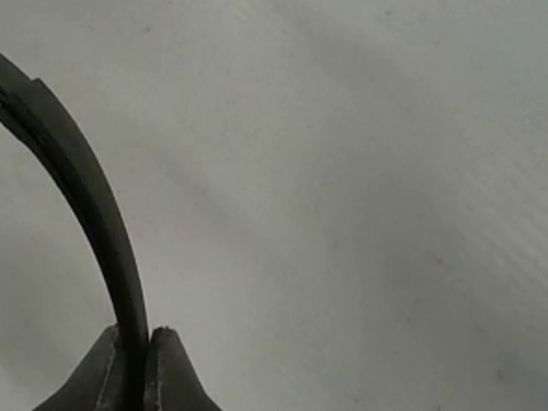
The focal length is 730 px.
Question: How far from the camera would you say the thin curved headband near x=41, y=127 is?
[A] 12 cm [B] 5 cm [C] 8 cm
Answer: [A]

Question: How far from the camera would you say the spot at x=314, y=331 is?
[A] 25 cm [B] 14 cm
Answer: [A]

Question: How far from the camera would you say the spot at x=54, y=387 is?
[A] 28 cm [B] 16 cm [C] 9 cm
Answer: [A]

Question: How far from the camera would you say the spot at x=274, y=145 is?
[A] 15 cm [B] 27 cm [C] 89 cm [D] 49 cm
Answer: [B]

